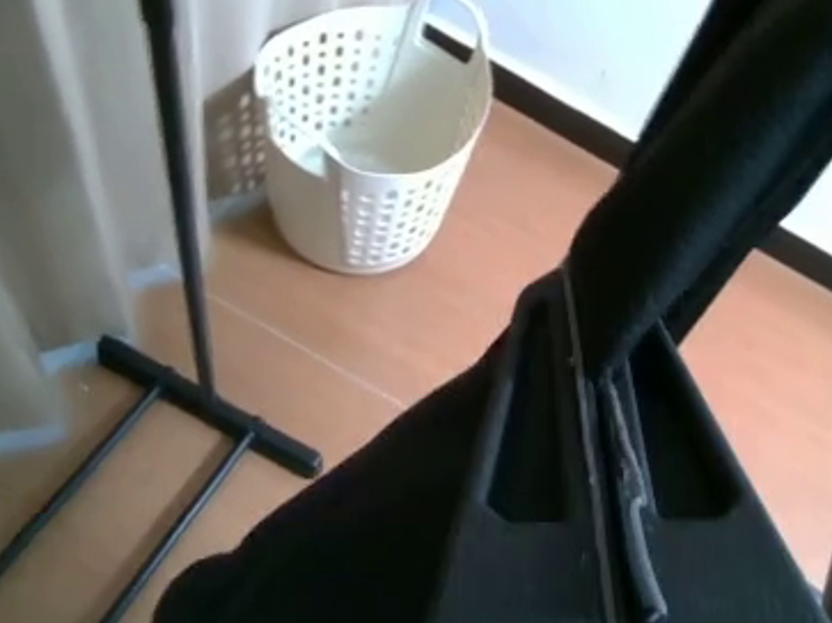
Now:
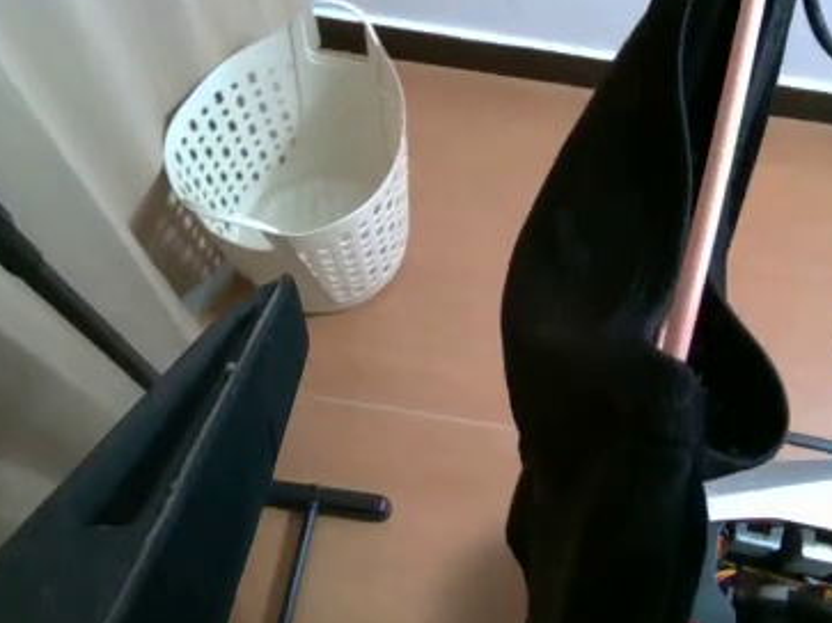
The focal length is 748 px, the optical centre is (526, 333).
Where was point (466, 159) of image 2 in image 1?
[510, 193]
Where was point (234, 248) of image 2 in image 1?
[286, 165]
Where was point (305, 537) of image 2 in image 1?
[228, 463]
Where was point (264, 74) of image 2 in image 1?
[370, 37]
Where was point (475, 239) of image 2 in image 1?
[493, 263]
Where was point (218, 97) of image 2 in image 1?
[323, 38]
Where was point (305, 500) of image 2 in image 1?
[242, 428]
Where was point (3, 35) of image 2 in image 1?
out of view
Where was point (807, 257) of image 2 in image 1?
[784, 398]
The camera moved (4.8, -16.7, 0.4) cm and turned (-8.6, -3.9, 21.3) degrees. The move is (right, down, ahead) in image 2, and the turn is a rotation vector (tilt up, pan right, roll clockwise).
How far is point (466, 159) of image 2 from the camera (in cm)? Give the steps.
Same point in image 1: (510, 193)
Lens distortion: small
Corrected for the turn = (510, 193) rotated by (8.6, 3.9, -21.3) degrees = (487, 82)
Parallax in y = 82 - 159 = -77 px
Pixels from centre = 82 - 333 = -251 px
Depth = (focal length × move down - pixels from centre × move ahead) / parallax = (748 × (-16.7) - (-251) × 0.4) / (-77) = (-12491.6 - (-100.4)) / (-77) = -12391.2 / (-77) = 160.9 cm
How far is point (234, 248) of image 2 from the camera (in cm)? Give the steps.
Same point in image 1: (286, 165)
Lens distortion: small
Corrected for the turn = (286, 165) rotated by (8.6, 3.9, -21.3) degrees = (267, 143)
Parallax in y = 143 - 248 = -105 px
Pixels from centre = 143 - 333 = -190 px
Depth = (focal length × move down - pixels from centre × move ahead) / parallax = (748 × (-16.7) - (-190) × 0.4) / (-105) = (-12491.6 - (-76)) / (-105) = -12415.6 / (-105) = 118.2 cm
